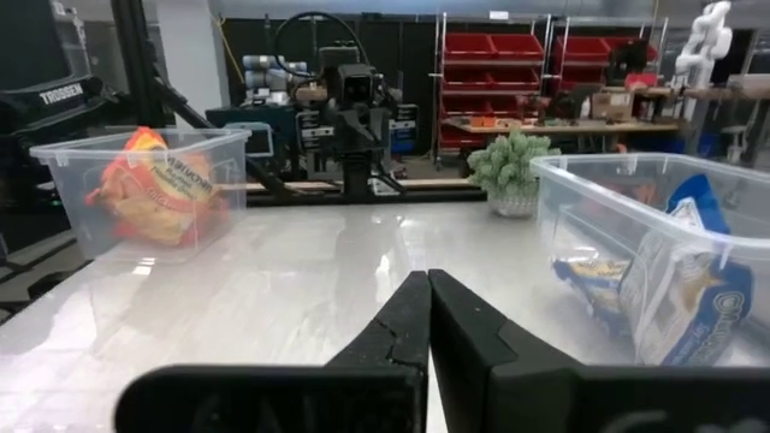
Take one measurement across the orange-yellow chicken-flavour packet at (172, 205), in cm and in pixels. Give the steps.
Real span ≈ 14.3 cm
Endpoints: (115, 158), (205, 232)
Span in pixels = √((205 − 115)² + (232 − 158)²) = 117 px
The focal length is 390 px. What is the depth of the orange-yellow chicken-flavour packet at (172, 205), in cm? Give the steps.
Distance from the camera = focal length × real span ÷ span in pixels = 390 × 14.3 ÷ 117 = 47.7 cm
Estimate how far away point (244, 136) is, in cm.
61.2
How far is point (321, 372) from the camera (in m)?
0.035
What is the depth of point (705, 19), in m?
2.637
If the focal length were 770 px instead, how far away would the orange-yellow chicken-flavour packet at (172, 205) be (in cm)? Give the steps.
Distance from the camera = focal length × real span ÷ span in pixels = 770 × 14.3 ÷ 117 = 94.1 cm
